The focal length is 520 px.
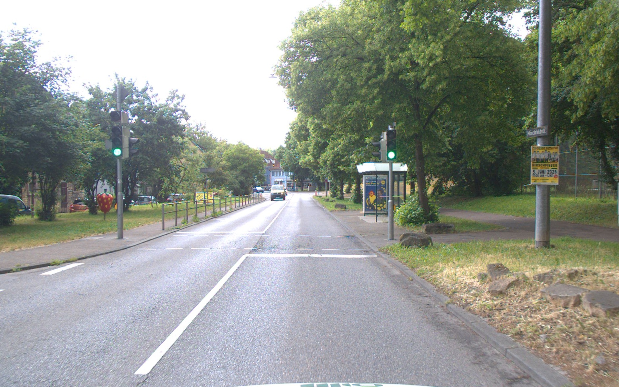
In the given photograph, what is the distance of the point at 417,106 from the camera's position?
21.1 m

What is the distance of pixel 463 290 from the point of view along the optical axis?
7.47m

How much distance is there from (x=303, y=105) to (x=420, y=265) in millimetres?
9552

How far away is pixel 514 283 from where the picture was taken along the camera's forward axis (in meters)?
6.53

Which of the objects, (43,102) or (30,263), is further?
(43,102)

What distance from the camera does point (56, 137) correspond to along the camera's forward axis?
1868 centimetres

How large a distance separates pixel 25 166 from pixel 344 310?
51.4 feet

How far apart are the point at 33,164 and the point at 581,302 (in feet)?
58.2

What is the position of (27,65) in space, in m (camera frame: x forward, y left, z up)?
(19.01, 10.48, 4.34)

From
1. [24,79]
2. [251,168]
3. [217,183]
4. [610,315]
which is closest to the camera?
[610,315]

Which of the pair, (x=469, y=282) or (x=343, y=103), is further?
(x=343, y=103)

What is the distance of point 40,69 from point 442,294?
57.3ft

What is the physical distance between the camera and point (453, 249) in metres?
12.1

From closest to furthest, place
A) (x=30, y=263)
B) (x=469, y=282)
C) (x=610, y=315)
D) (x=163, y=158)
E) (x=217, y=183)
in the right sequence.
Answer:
(x=610, y=315), (x=469, y=282), (x=30, y=263), (x=163, y=158), (x=217, y=183)

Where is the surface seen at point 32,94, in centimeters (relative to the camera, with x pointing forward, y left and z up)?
(1942, 1051, 341)

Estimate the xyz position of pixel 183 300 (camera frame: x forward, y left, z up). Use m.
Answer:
(7.48, 1.87, -1.51)

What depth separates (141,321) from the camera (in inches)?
248

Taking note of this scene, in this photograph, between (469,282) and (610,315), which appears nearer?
(610,315)

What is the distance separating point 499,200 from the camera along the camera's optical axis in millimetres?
32871

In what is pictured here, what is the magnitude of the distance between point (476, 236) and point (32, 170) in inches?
586

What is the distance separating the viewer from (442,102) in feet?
71.0

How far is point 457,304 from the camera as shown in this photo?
678 centimetres

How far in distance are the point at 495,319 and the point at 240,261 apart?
6.91m
